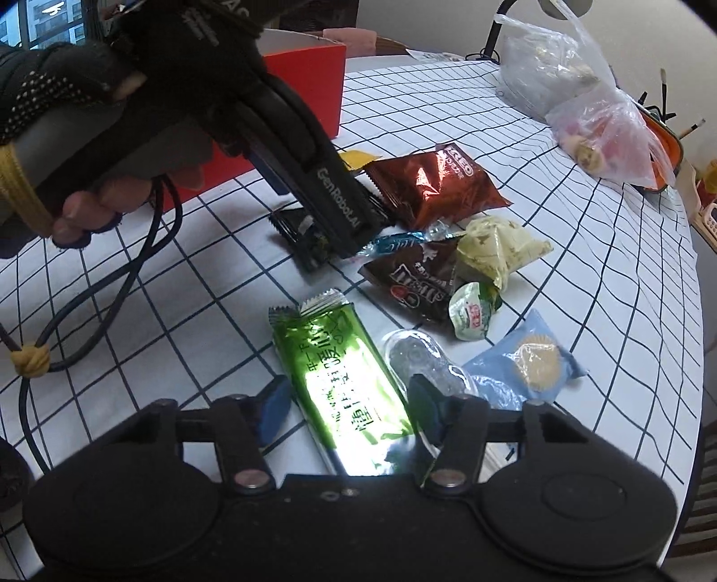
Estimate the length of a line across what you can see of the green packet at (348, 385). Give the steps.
True size: about 4.3 cm
Endpoints: (300, 406), (387, 369)
Apparent size = sqrt((387 - 300)^2 + (406 - 369)^2) = 95 px
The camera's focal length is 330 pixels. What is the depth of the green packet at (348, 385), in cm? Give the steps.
Depth = focal length * true size / apparent size = 330 * 4.3 / 95 = 14.9 cm
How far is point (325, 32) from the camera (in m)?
0.671
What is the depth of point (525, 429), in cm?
7.3
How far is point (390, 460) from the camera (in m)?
0.128
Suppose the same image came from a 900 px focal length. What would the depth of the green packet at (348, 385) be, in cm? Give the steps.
Depth = focal length * true size / apparent size = 900 * 4.3 / 95 = 40.7 cm
